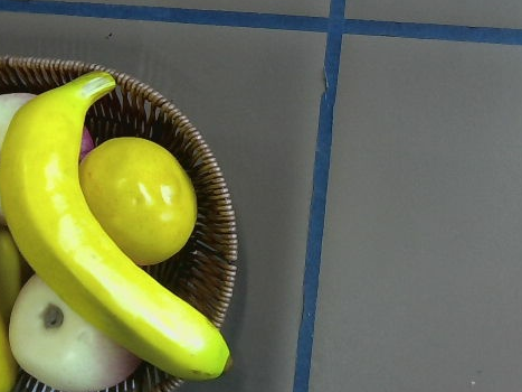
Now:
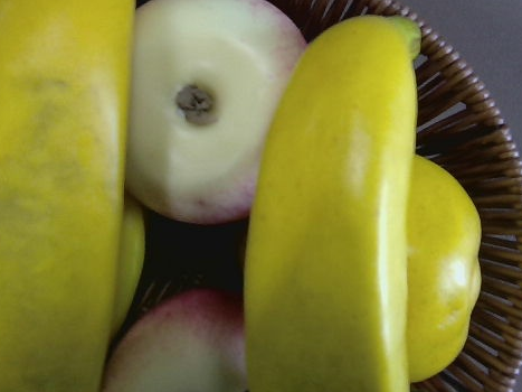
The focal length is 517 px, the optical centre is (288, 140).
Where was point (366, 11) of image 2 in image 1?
[76, 75]
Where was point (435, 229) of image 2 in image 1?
[119, 169]
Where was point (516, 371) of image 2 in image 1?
[231, 229]
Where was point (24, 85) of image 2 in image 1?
out of view
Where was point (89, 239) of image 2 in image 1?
out of view
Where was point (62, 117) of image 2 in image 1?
out of view
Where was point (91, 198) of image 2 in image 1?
out of view
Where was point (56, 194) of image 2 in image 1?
out of view
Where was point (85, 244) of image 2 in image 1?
out of view
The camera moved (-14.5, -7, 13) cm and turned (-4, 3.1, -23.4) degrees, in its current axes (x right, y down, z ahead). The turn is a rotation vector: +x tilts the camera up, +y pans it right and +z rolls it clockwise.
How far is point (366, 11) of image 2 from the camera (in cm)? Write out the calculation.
Match in image 1: (76, 75)
Lens distortion: small
Without the rotation = (76, 75) rotated by (4, -3.1, 23.4) degrees = (92, -51)
Disparity in x = 92 - 366 = -274 px
Pixels from centre = 92 - 288 = -196 px
Depth = (focal length × move right - pixels from centre × move ahead) / disparity = (517 × (-14.5) - (-196) × 13) / (-274) = (-7496.5 - (-2548)) / (-274) = -4948.5 / (-274) = 18.1 cm
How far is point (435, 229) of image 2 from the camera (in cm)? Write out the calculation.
Match in image 1: (119, 169)
Lens distortion: small
Without the rotation = (119, 169) rotated by (4, -3.1, 23.4) degrees = (97, 57)
Disparity in x = 97 - 435 = -338 px
Pixels from centre = 97 - 288 = -191 px
Depth = (focal length × move right - pixels from centre × move ahead) / disparity = (517 × (-14.5) - (-191) × 13) / (-338) = (-7496.5 - (-2483)) / (-338) = -5013.5 / (-338) = 14.8 cm
